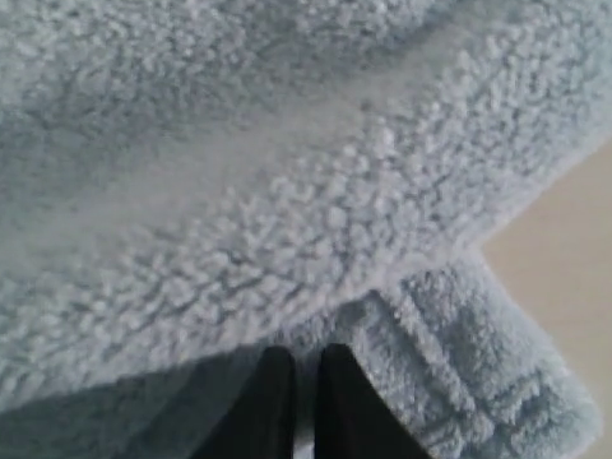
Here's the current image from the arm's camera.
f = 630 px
**Give the depth of the towel at (227, 137) relative to the camera. A rough figure will do.**
11 centimetres

**what is distance of pixel (546, 441) to the camera
A rough figure will do.**
12 centimetres

**what is distance of pixel (119, 109) to the camera
A rough figure will do.**
11 centimetres

**Judge whether pixel (409, 144) lies more than 20 centimetres away from the camera. Reply YES or NO.**
NO

**What distance is pixel (260, 174) from the camera at? A rough figure will do.**
11 centimetres

**What's the 3D distance pixel (409, 144) to pixel (301, 191)? A rough figure will do.**
2 centimetres

